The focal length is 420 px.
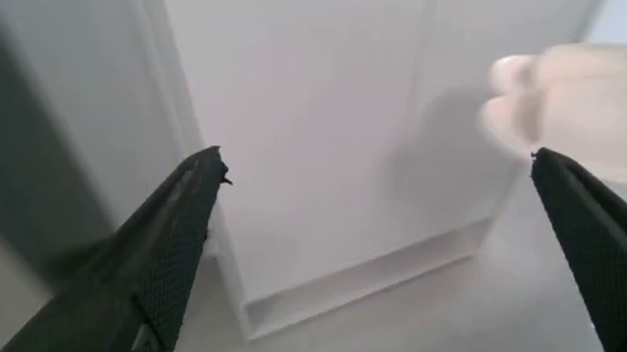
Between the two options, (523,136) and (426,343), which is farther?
(426,343)

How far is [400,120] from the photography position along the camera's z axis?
1.470 feet

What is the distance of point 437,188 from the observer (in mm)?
570

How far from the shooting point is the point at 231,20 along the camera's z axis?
0.314 m

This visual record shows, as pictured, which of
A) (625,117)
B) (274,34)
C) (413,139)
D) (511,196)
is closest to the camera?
(625,117)

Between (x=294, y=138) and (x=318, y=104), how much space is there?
42 mm

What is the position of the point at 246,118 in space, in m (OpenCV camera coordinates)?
(-0.060, -0.051, 0.375)

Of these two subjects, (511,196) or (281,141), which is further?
(511,196)

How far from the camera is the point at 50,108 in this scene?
1.849 ft

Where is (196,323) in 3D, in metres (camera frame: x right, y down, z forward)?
(-0.203, 0.257, 0.737)

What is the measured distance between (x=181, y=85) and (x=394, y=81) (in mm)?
200

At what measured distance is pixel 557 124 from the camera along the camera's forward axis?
0.242m

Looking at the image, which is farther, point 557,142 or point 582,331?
point 582,331

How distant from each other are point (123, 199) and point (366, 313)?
1.500 feet

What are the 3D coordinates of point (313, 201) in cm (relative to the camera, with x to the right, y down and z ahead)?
(-0.1, 3.0, 48.6)

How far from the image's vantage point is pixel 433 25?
0.387 m

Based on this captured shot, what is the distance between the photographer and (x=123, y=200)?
2.297 feet

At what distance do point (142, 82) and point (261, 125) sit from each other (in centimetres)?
28.1

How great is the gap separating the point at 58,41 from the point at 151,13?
0.993 feet

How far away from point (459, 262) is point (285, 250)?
1.429 ft

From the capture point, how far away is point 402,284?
785mm

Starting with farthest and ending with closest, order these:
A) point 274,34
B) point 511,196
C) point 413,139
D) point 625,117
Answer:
point 511,196, point 413,139, point 274,34, point 625,117

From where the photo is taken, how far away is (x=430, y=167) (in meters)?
0.528
